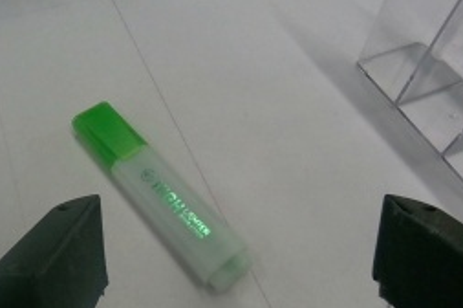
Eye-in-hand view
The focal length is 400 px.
- Can you estimate how wide the highlighter pen @ (x=204, y=241) actually is? Measure in millimeters. Roughly is fine.
- 24 millimetres
- Looking at this photo, what's the depth of the highlighter pen @ (x=204, y=241)? Measure in millimeters. Roughly is fine.
- 175 millimetres
